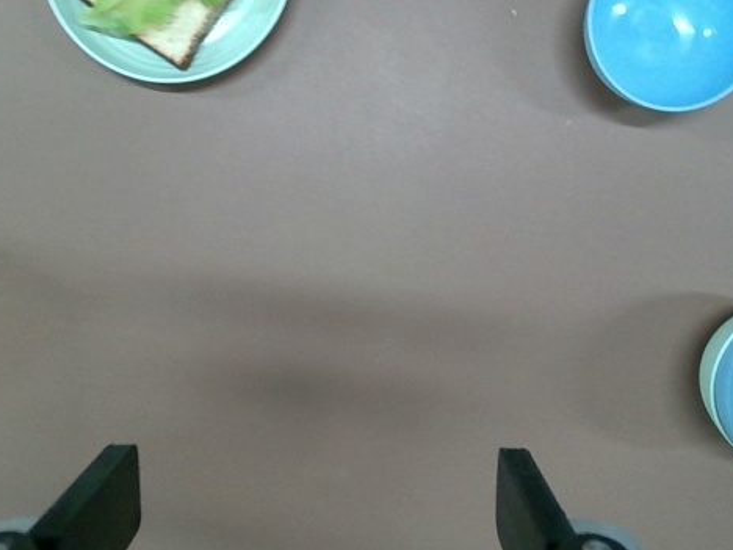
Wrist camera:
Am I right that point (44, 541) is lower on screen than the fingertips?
yes
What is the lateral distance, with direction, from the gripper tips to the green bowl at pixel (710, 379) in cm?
right 29
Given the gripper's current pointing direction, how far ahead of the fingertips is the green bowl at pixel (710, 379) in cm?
31
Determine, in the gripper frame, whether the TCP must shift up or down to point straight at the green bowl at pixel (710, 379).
down
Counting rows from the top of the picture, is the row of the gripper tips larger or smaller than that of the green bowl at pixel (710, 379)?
larger
